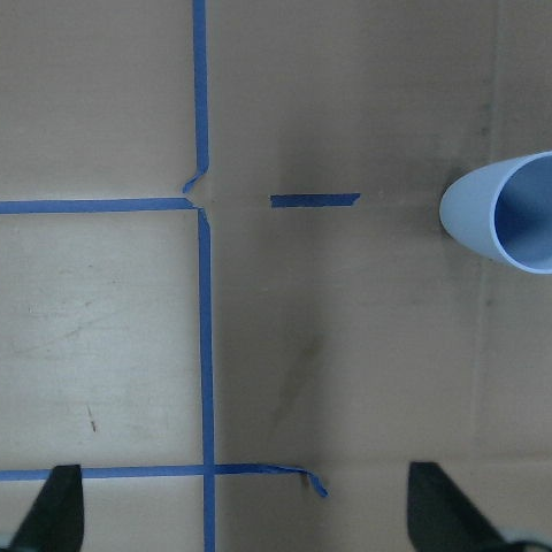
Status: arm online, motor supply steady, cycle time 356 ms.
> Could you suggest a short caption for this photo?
A gripper hovers above a brown surface marked with strips of blue tape, with a cup nearby.
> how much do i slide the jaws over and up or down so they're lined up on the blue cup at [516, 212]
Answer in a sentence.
Correction is 23.7 centimeters to the right and 8.2 centimeters up.
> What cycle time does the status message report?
356 ms
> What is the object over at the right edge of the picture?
It is a light blue plastic cup.
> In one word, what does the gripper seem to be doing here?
Reaching
